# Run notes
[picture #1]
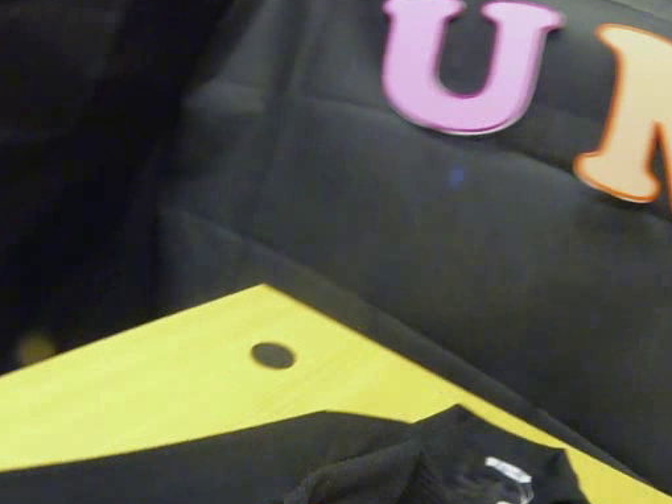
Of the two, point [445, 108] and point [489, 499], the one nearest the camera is point [489, 499].
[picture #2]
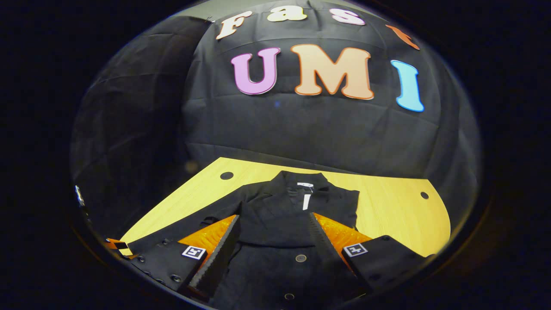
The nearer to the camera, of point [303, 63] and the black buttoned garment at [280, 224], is the black buttoned garment at [280, 224].
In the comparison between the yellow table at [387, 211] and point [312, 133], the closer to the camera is the yellow table at [387, 211].
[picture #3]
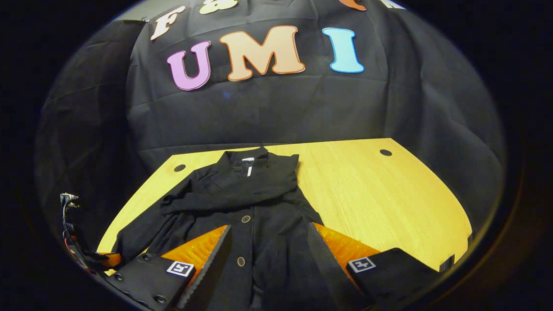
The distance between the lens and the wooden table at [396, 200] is 299 mm.
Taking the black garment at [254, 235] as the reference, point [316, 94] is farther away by 414 mm.
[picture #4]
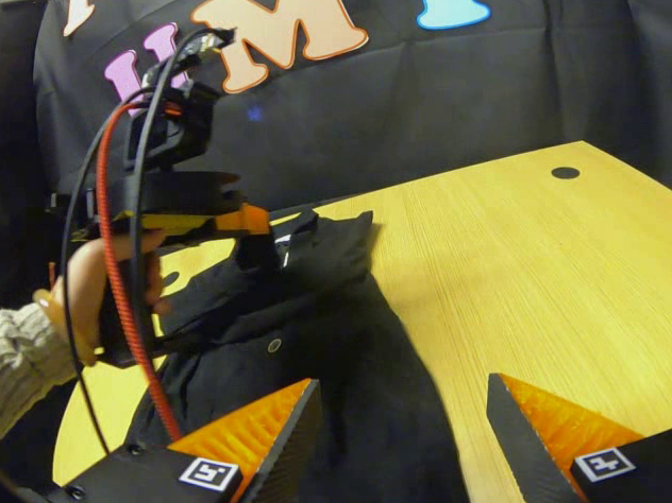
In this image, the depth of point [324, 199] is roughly 882 mm.
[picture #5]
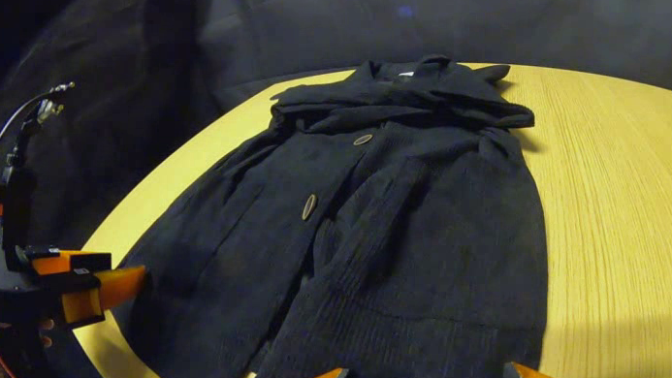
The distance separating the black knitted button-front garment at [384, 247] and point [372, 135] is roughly 178 mm.
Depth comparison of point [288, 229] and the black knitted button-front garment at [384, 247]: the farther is point [288, 229].
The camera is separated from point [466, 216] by 202 mm.
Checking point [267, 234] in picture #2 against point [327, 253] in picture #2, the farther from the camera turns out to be point [267, 234] in picture #2.
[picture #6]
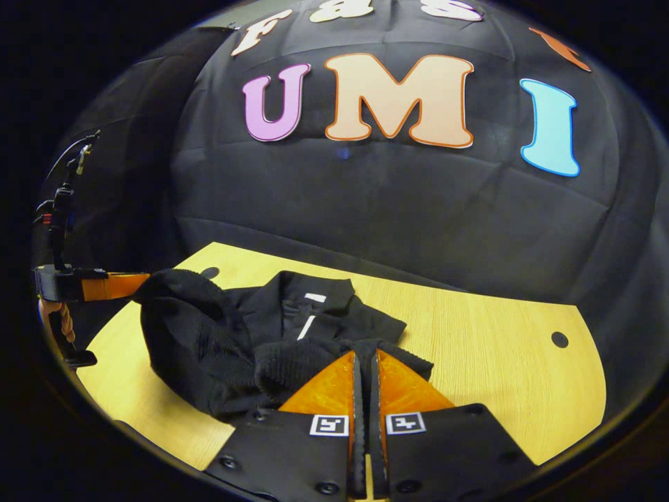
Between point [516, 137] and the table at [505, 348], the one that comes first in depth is the table at [505, 348].
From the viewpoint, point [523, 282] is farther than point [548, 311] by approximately 111 mm.
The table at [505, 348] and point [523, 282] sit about 276 mm from each other.
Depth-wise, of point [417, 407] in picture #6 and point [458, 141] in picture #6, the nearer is point [417, 407] in picture #6.
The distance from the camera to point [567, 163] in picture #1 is 561 mm.
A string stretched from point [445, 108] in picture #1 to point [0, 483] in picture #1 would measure 735 mm.
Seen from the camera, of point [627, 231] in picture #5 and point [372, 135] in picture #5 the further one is point [372, 135] in picture #5.
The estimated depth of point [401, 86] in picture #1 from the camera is 664 mm.
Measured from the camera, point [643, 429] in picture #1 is 469 mm away.
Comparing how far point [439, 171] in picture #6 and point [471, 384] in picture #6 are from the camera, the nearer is point [471, 384] in picture #6.
